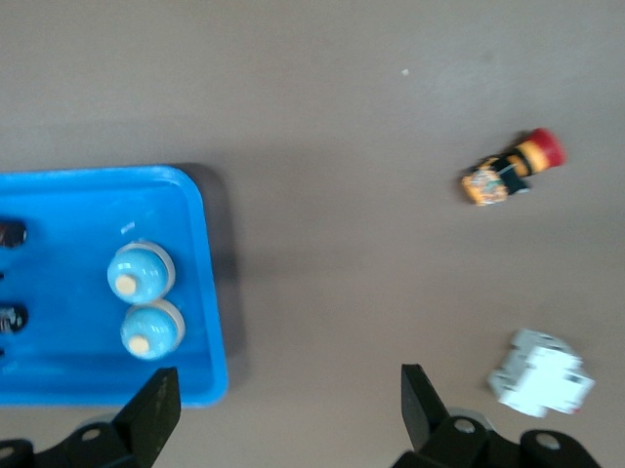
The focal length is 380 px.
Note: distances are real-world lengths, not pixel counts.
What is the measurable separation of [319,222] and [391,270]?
88 mm

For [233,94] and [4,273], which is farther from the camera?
[4,273]

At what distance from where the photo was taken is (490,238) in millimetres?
369

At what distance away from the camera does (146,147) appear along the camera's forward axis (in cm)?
36.8

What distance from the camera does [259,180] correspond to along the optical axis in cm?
37.0

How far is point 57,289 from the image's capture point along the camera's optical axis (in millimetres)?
418

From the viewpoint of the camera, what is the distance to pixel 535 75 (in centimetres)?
32.7

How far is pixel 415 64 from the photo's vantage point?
0.331 metres

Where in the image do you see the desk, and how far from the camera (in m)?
(342,98), 0.344 m

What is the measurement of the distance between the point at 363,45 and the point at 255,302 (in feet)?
0.898

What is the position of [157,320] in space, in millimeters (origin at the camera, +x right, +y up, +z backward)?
(-162, -88, -388)

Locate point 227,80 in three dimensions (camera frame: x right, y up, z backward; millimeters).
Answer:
(-81, 143, -346)

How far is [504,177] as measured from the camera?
1.060 ft

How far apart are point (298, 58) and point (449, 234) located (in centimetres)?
21.9

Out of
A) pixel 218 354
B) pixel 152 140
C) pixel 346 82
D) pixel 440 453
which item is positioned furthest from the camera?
pixel 218 354

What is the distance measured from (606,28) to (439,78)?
5.44 inches

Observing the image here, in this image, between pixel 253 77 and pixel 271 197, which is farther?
pixel 271 197

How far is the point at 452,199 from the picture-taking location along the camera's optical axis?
36.1 centimetres
